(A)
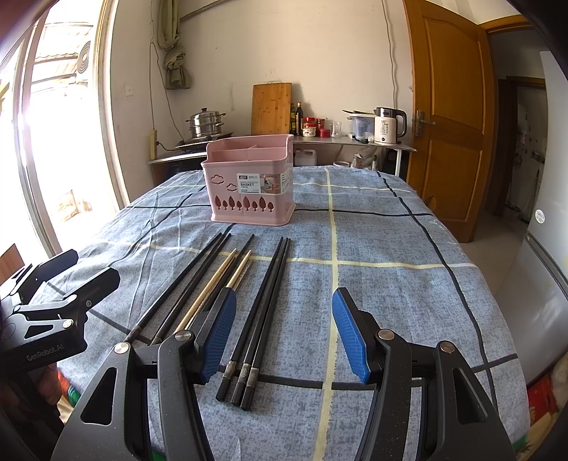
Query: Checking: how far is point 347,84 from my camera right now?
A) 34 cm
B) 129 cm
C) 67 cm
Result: B) 129 cm
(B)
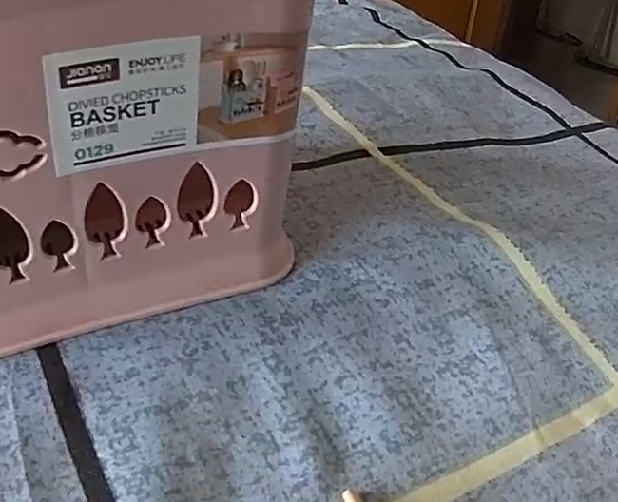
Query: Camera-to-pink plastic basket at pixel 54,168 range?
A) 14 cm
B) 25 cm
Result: A) 14 cm
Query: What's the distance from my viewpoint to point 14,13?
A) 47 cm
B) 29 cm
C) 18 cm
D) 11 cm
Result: D) 11 cm
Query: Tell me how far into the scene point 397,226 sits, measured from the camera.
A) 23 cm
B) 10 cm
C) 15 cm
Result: A) 23 cm
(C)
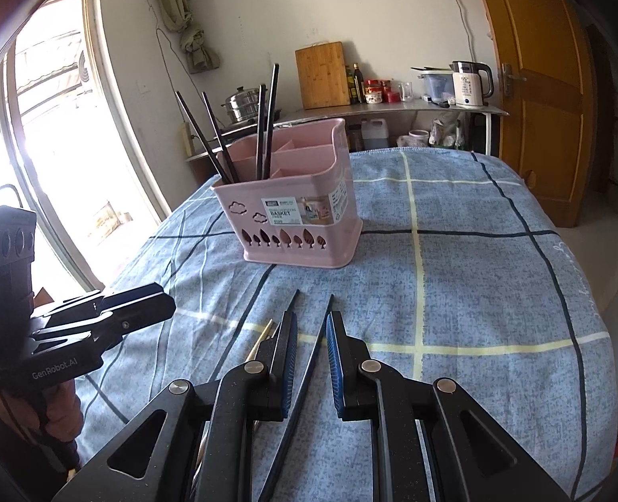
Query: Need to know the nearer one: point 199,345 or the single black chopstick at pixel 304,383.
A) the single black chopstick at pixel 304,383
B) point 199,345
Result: A) the single black chopstick at pixel 304,383
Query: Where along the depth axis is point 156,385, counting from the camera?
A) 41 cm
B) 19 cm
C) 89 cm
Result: B) 19 cm
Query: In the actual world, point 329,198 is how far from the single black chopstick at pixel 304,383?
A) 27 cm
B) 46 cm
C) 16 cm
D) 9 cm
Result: C) 16 cm
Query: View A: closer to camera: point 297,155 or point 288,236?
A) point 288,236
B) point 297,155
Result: A) point 288,236
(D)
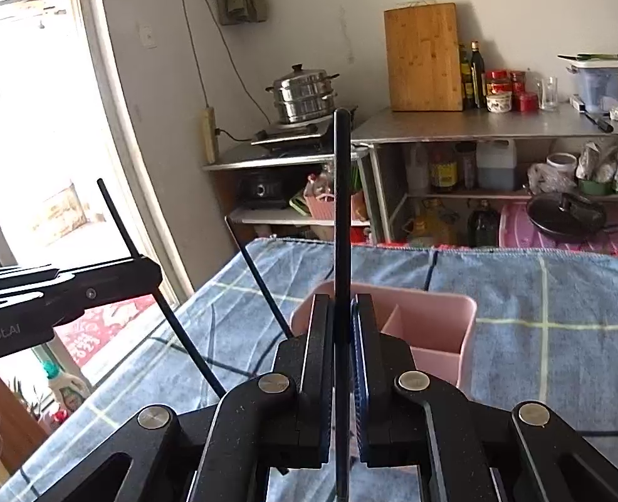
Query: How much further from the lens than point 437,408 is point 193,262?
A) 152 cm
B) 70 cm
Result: A) 152 cm
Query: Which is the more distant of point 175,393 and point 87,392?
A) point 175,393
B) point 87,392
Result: B) point 87,392
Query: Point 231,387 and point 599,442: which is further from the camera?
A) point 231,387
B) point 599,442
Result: A) point 231,387
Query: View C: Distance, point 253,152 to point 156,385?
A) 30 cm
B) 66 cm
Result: A) 30 cm
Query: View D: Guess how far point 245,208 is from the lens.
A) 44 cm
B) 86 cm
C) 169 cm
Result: C) 169 cm
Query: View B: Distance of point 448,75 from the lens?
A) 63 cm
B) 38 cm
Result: B) 38 cm
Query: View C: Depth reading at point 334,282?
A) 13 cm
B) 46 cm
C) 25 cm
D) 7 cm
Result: C) 25 cm
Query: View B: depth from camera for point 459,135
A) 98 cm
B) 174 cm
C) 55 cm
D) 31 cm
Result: D) 31 cm
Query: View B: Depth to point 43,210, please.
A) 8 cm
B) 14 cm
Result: B) 14 cm
